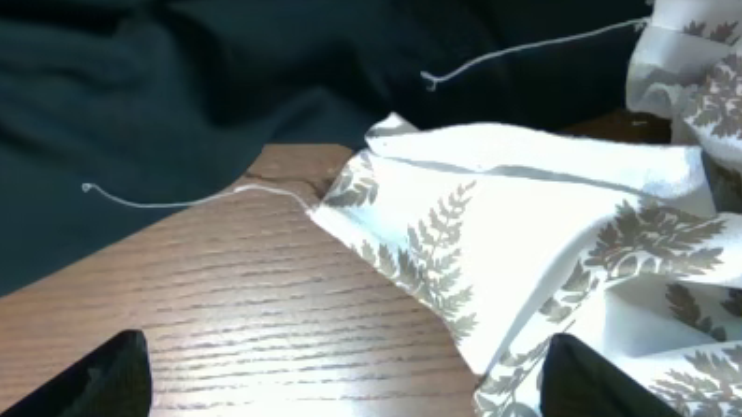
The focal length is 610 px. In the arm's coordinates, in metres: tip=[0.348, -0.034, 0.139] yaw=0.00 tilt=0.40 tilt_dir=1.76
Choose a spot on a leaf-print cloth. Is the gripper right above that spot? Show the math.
Leaf-print cloth: at (548, 234)
Spot straight below the gripper: (375, 237)
Error right in the picture ≈ 0.059 m
Error up in the picture ≈ 0.006 m
Picture right, in the arm's axes = (cos(yaw), sin(yaw)) = (cos(0.00), sin(0.00)) = (1.000, 0.000)
Picture up, in the arm's axes = (-sin(yaw), cos(yaw)) = (0.000, 1.000)
Move = error right × picture right + error up × picture up = 0.059 × (1.000, 0.000) + 0.006 × (0.000, 1.000) = (0.059, 0.006) m
New position = tip + move = (0.348, -0.034) + (0.059, 0.006) = (0.407, -0.028) m
Distance to move = √(0.059² + 0.006²) = 0.059 m
Lined up (within 0.02 m)? 0.059 ≥ 0.02, so no
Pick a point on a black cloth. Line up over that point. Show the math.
Black cloth: at (75, 2)
Spot straight below the gripper: (375, 237)
Error right in the picture ≈ -0.126 m
Error up in the picture ≈ 0.093 m
Picture right, in the arm's axes = (cos(yaw), sin(yaw)) = (cos(0.00), sin(0.00)) = (1.000, 0.000)
Picture up, in the arm's axes = (-sin(yaw), cos(yaw)) = (0.000, 1.000)
Move = error right × picture right + error up × picture up = -0.126 × (1.000, 0.000) + 0.093 × (0.000, 1.000) = (-0.126, 0.093) m
New position = tip + move = (0.348, -0.034) + (-0.126, 0.093) = (0.222, 0.059) m
Distance to move = √((-0.126)² + 0.093²) = 0.157 m
Lined up already (within 0.02 m)? 0.157 ≥ 0.02, so no
